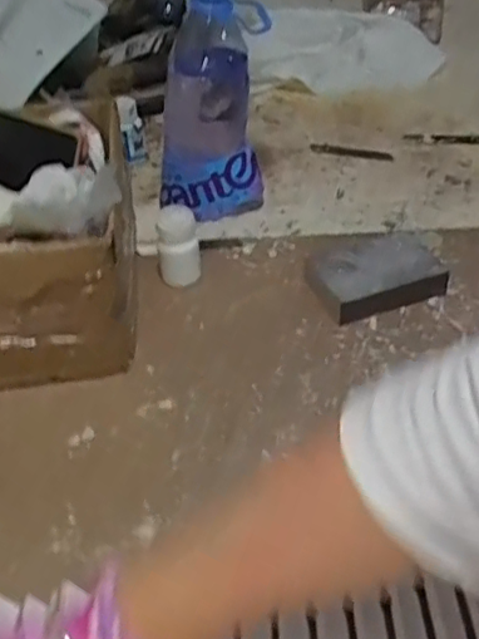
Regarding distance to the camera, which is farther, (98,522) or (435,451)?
(98,522)

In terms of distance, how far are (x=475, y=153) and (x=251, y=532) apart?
0.55 metres

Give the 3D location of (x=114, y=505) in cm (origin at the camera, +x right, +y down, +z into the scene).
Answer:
(-8.5, 12.6, 47.8)

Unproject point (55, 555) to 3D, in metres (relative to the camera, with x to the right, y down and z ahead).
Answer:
(-0.119, 0.153, 0.452)

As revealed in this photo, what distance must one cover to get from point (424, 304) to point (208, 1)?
33.6 cm

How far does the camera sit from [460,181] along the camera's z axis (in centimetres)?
79.3

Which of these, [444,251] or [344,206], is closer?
[444,251]

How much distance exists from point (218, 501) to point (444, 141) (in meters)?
0.55

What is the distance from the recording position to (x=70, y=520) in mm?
470

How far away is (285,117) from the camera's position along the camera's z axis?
96.8 cm

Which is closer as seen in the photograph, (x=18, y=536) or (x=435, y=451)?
(x=435, y=451)

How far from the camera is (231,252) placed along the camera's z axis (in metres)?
0.71

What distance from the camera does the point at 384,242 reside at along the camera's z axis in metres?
0.66

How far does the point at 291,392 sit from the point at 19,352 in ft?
0.71

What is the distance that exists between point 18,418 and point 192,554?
0.18 meters

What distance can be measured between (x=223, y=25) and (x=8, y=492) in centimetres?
45.5

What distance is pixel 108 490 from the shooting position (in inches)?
19.19

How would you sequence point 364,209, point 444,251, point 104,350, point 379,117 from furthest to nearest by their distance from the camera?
point 379,117
point 364,209
point 444,251
point 104,350

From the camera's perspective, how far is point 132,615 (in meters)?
0.42

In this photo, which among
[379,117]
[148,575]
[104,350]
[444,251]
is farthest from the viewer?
[379,117]

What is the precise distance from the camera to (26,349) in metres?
0.55

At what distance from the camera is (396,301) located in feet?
2.01

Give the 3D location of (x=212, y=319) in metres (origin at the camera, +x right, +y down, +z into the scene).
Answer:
(-0.024, 0.000, 0.644)
